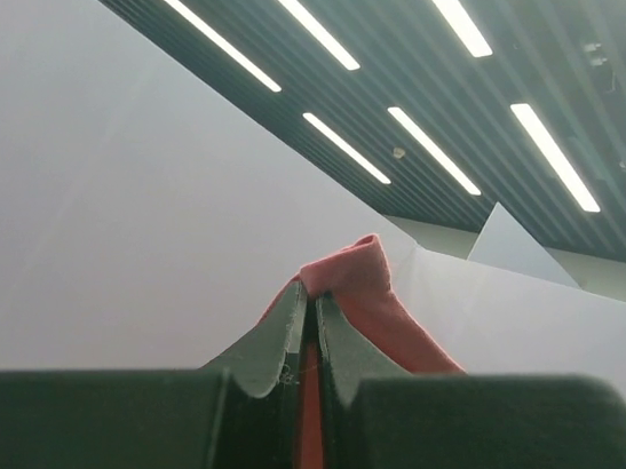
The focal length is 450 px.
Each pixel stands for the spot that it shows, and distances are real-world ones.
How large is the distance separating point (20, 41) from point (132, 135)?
0.22 m

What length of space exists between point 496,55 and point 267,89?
2192 mm

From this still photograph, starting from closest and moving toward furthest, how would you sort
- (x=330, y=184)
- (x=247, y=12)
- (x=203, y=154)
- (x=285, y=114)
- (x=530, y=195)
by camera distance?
1. (x=203, y=154)
2. (x=330, y=184)
3. (x=247, y=12)
4. (x=530, y=195)
5. (x=285, y=114)

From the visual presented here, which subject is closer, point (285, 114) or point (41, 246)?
point (41, 246)

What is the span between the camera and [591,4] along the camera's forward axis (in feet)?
7.43

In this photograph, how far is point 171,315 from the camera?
0.94 meters

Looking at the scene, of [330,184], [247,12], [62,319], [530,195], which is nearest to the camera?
[62,319]

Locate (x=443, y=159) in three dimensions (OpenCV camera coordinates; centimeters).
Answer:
(115.5, -66.2, 397.1)

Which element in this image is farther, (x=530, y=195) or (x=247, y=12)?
(x=530, y=195)

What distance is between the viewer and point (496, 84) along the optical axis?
3.02 m

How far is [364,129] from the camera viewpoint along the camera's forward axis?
416.6cm

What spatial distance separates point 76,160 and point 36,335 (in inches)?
12.77

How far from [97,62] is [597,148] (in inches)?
129.47

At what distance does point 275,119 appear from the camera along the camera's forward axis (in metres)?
4.71

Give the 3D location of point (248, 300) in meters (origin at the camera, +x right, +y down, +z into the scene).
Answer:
(-0.148, 0.152, 1.037)

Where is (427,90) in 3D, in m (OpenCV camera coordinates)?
(0.863, -1.081, 3.382)

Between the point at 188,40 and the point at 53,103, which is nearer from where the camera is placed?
the point at 53,103

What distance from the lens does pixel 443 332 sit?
1.15m

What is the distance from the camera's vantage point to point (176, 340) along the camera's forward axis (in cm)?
95.0

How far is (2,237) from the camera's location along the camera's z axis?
75.0 centimetres

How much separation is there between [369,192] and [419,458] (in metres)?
5.19

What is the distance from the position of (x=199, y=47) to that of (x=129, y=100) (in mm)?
3705

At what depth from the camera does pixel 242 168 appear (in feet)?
3.22
